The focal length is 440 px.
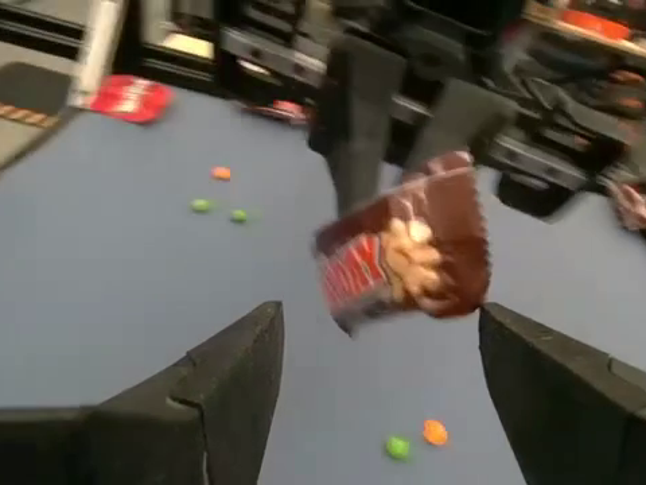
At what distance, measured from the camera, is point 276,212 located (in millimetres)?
432

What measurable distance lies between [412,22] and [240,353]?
16.4 centimetres

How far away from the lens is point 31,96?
199.7 centimetres

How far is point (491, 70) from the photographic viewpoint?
0.600 feet

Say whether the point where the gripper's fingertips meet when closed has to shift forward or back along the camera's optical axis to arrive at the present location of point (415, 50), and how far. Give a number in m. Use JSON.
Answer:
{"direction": "forward", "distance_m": 0.067}

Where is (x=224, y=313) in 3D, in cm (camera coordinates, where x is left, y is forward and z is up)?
(7.4, 32.9, -5.3)

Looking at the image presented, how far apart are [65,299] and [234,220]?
0.499 feet

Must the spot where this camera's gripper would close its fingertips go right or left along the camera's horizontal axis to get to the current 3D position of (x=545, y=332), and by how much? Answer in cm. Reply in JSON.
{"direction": "right", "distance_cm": 3.1}

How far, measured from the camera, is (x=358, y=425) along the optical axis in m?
0.286

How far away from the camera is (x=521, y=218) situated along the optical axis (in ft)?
1.741

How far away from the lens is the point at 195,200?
0.415 meters

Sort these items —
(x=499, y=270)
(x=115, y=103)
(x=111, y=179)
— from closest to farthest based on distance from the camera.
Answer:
(x=111, y=179) < (x=499, y=270) < (x=115, y=103)

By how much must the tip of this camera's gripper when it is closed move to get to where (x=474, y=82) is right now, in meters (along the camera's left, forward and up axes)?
(-0.048, 0.070, 0.085)

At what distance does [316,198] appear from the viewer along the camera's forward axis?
18.22 inches

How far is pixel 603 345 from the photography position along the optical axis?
39.6cm

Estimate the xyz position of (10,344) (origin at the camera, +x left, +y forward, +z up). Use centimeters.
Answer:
(19.4, 27.6, -6.3)

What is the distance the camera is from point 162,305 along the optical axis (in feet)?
1.058

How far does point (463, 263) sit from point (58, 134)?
0.471 metres

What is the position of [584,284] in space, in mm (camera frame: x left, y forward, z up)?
(-286, 461, -46)

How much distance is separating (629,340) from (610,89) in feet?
9.366

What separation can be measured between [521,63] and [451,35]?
3298 mm

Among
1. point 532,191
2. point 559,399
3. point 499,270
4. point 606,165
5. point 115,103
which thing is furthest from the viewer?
point 115,103

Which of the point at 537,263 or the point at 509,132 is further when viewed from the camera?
the point at 537,263

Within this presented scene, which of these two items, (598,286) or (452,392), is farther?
(598,286)

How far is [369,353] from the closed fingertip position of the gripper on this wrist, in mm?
233

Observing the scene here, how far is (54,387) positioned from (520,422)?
0.893 feet

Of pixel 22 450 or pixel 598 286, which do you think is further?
pixel 598 286
